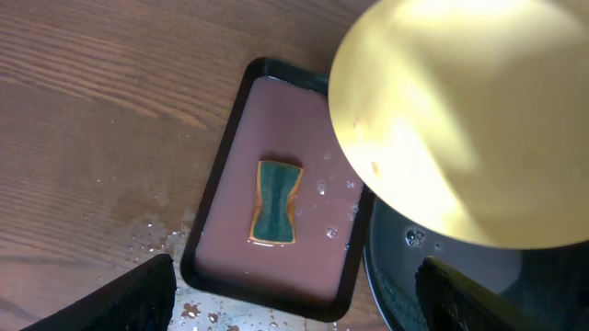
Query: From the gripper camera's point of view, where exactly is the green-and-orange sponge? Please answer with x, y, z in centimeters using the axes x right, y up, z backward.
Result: (-2.4, -4.2, -34.4)
